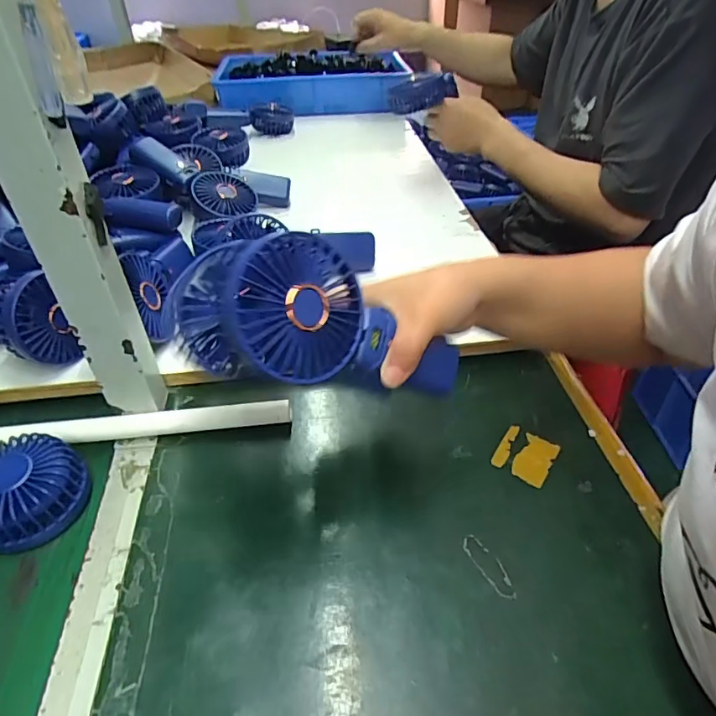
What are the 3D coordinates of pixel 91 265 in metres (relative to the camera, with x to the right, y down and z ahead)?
(-0.184, -0.064, 0.348)

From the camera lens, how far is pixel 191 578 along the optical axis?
13.63 inches

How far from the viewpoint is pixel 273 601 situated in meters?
0.34

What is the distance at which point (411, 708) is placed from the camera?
29.2cm

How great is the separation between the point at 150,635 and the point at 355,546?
0.14 m

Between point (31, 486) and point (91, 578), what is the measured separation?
82 mm

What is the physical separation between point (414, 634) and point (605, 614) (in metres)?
0.13

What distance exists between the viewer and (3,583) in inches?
14.27

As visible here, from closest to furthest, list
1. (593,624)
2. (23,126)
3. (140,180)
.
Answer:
1. (23,126)
2. (593,624)
3. (140,180)

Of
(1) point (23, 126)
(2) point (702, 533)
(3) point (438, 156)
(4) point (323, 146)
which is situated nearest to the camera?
(2) point (702, 533)

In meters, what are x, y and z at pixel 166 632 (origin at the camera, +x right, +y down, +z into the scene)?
(-0.123, 0.176, 0.320)

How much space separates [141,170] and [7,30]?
41.5cm

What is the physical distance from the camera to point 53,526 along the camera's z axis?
1.237ft

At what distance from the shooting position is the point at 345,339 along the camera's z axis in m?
0.31

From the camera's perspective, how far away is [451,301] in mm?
342

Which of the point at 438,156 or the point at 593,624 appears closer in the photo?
the point at 593,624

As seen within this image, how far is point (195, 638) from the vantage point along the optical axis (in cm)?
31.8

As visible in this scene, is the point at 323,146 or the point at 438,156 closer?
the point at 323,146

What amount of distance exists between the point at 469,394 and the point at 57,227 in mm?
364

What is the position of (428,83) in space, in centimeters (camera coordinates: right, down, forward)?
(10.4, -40.7, 75.3)

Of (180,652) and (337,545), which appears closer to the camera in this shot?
(180,652)

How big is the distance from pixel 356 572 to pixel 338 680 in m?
0.07

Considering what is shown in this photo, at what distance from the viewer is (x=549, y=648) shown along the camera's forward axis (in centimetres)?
31.9
